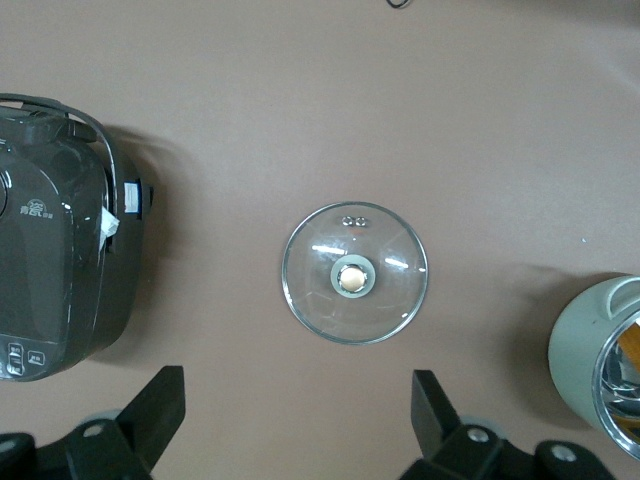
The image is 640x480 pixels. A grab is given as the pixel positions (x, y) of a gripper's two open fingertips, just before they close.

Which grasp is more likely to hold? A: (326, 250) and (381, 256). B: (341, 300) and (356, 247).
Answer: B

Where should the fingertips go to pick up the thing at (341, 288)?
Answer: [[326, 273], [381, 276]]

